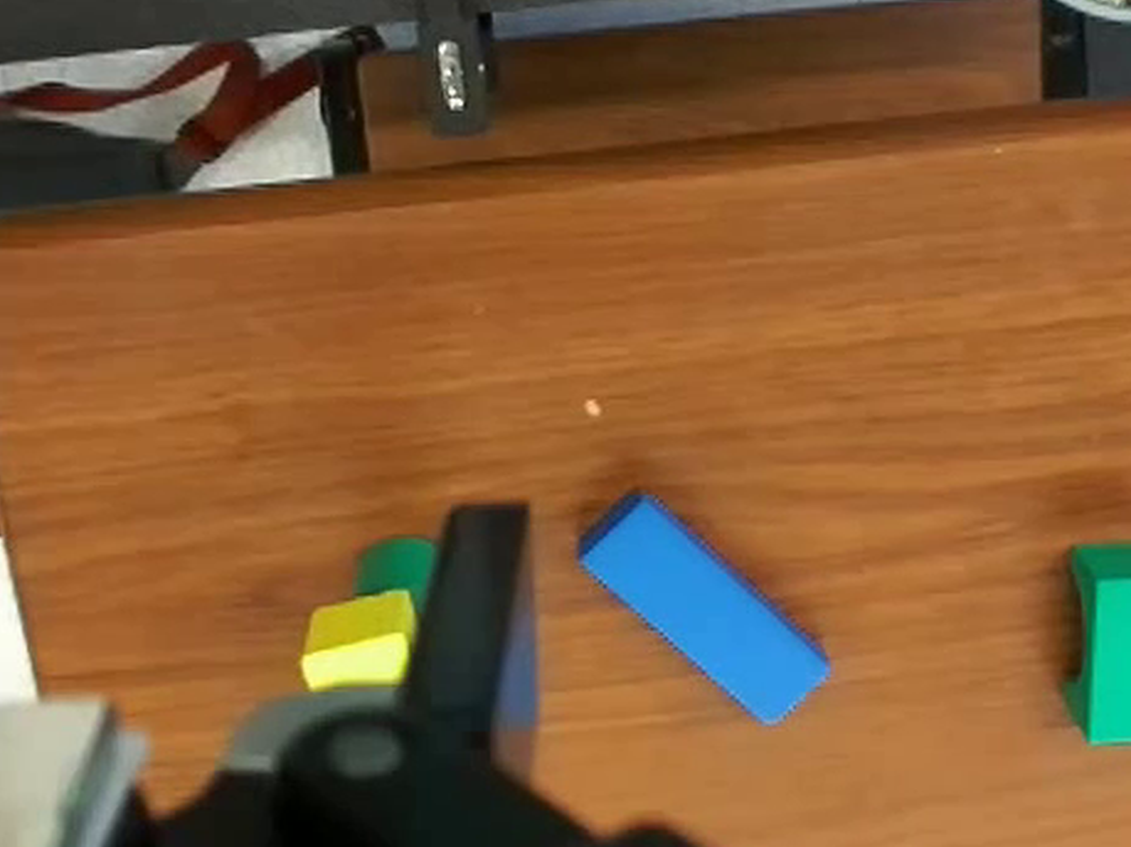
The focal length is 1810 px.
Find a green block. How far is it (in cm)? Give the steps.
Position in the image: (1127, 574)
Edges: (1120, 743), (1127, 546)
Size in pixels = √((1127 - 1120)² + (743 - 546)²) = 197 px
Real size ≈ 6.8 cm
Distance from the camera = focal length × real size / size in pixels = 1810 × 6.8 / 197 = 62.5 cm
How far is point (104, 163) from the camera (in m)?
1.206
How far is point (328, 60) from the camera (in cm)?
125.4
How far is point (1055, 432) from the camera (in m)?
0.606
